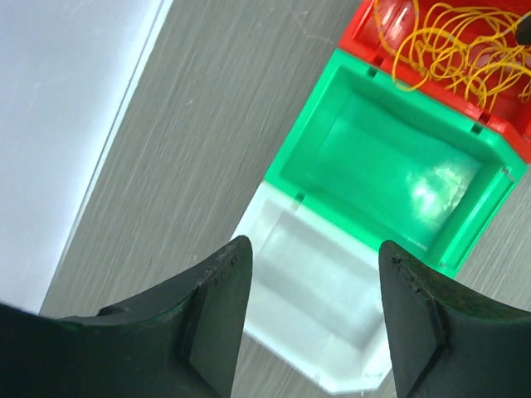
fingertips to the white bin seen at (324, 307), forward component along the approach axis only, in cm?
Around 7.2 cm.
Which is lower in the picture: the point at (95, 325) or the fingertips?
The point at (95, 325).
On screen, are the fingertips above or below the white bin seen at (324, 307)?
Above.
